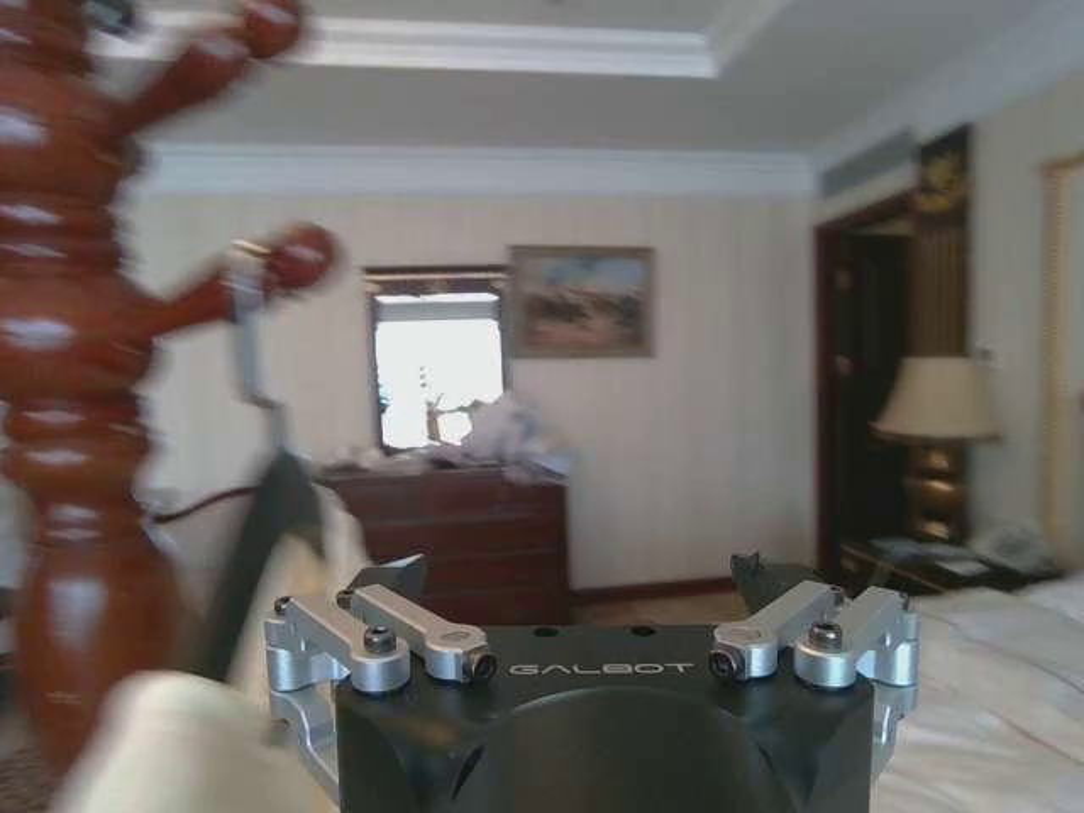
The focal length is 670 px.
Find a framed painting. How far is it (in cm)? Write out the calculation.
Location: (581, 300)
Edge pixels: (510, 301), (652, 303)
Size in pixels = sqrt((652 - 510)**2 + (303 - 301)**2) = 142 px
Real size ~ 79.3 cm
Depth = focal length * real size / size in pixels = 670 * 79.3 / 142 = 374.2 cm
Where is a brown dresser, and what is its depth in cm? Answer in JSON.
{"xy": [486, 532], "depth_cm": 317.4}
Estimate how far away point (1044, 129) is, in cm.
236.6
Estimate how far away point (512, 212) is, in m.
3.578
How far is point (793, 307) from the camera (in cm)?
386.5
